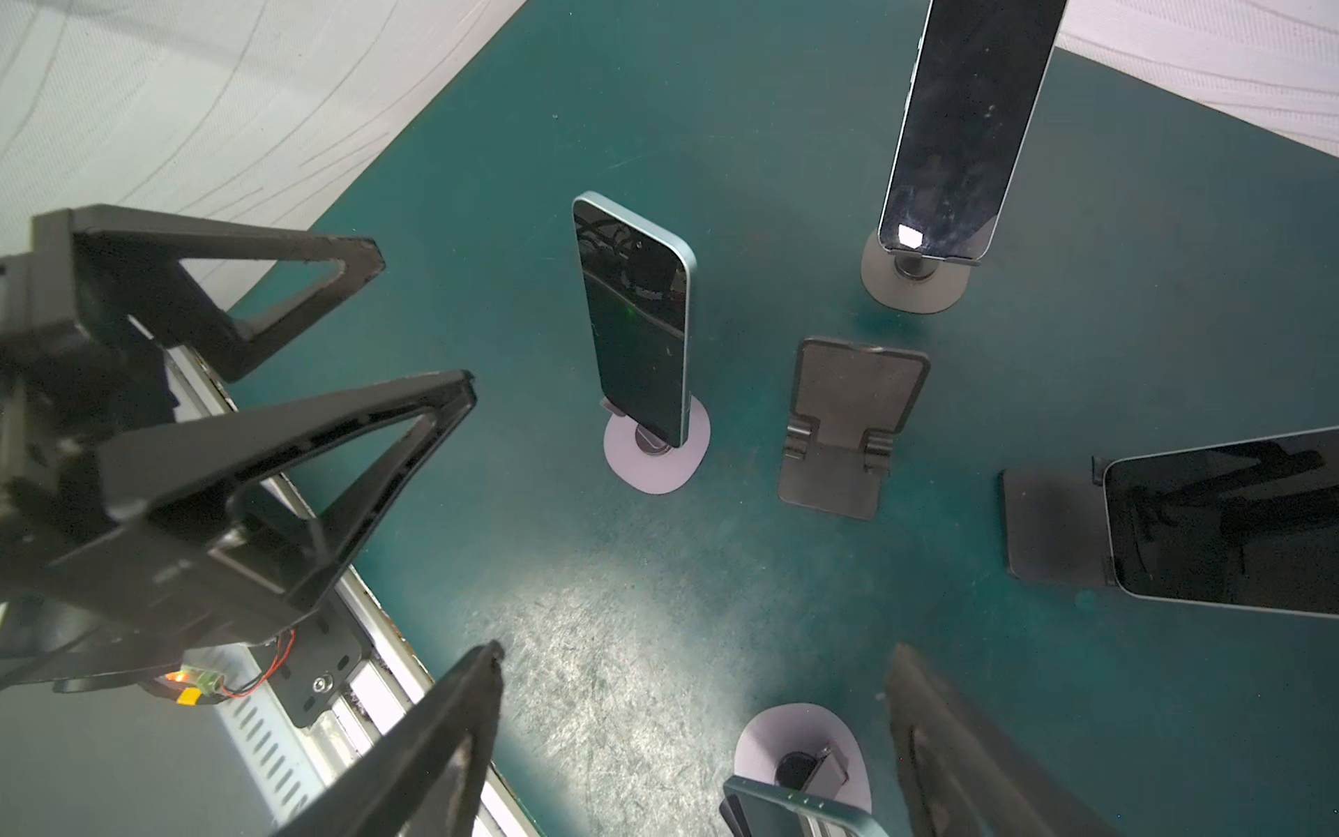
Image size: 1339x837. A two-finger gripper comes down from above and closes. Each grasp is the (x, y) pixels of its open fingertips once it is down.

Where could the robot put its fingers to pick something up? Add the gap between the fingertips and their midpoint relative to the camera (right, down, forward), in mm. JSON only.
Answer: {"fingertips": [[560, 259], [725, 294]], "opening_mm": 89, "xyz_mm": [-27, -59, 232]}

